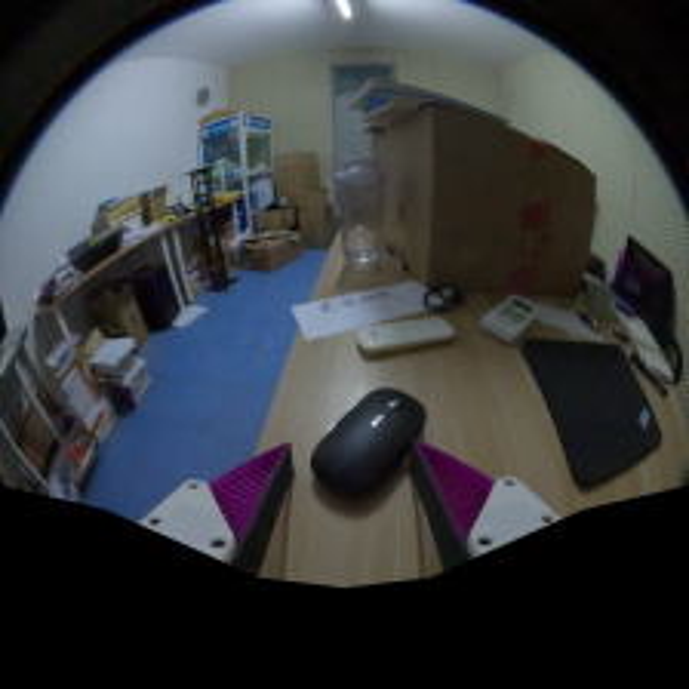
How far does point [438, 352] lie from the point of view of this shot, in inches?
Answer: 11.7in, roughly.
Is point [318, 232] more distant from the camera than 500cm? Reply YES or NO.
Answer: NO
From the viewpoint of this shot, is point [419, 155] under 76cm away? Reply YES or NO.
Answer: YES
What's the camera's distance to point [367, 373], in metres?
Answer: Looks like 0.272m.
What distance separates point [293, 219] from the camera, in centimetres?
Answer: That's 294.9cm.
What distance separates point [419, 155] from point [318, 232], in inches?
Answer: About 113.8in.
